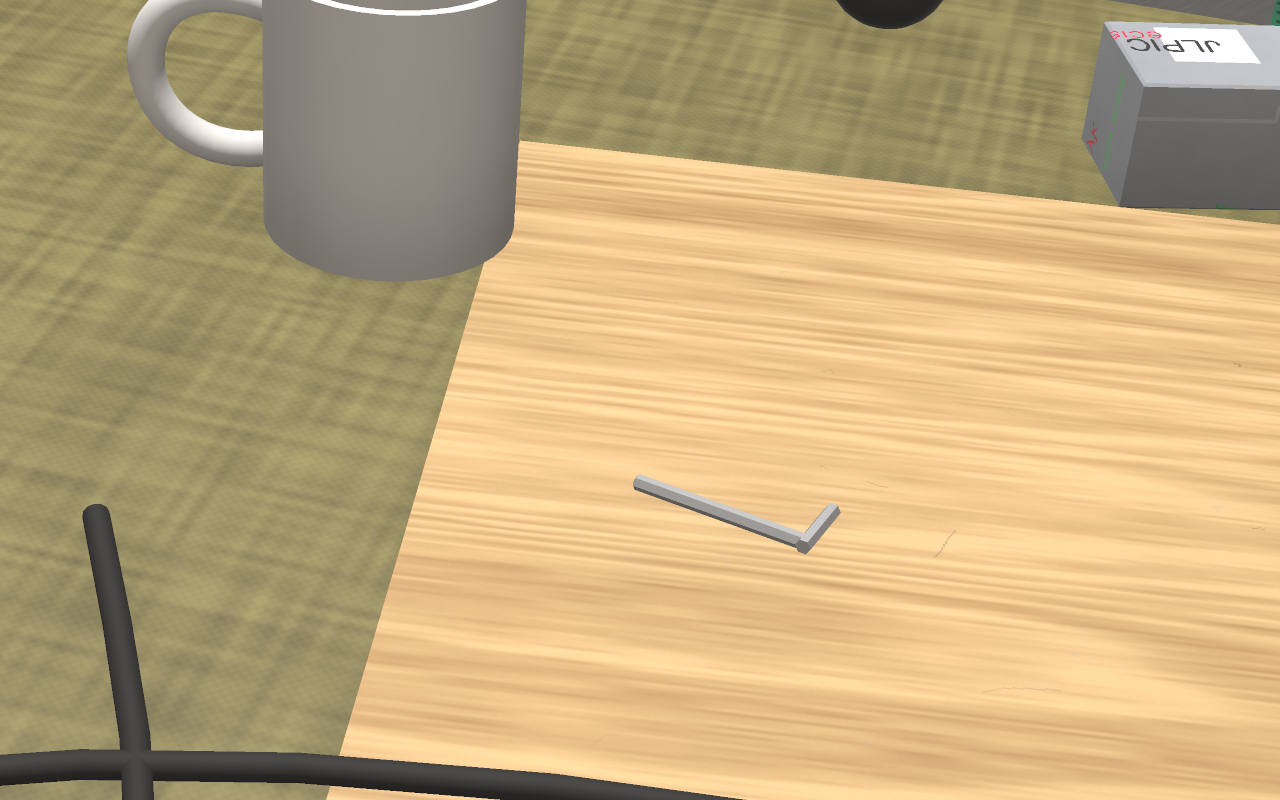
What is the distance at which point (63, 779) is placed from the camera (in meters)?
0.49

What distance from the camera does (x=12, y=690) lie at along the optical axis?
51.6 centimetres

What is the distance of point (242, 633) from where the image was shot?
53.8cm

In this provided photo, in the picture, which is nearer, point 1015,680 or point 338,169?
point 1015,680

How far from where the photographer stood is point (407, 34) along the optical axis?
0.63 meters

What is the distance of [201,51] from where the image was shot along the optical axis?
0.78 meters

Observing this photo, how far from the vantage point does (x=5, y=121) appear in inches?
28.68

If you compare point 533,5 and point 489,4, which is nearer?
point 489,4

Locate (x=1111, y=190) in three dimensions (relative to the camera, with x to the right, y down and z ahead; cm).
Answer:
(14.0, -6.2, 74.0)

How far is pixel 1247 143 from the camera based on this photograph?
726 mm

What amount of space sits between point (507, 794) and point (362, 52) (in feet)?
0.72

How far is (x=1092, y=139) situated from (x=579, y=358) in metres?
0.21

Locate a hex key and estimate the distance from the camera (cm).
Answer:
[740, 516], 58.1 cm

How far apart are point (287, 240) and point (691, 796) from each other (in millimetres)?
240

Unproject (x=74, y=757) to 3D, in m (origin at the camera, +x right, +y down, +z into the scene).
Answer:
(-0.111, 0.070, 0.490)

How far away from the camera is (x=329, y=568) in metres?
0.56

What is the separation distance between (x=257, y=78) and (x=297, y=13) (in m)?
0.14

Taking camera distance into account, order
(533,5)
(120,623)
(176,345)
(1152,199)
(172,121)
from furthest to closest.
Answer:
(533,5) → (1152,199) → (172,121) → (176,345) → (120,623)
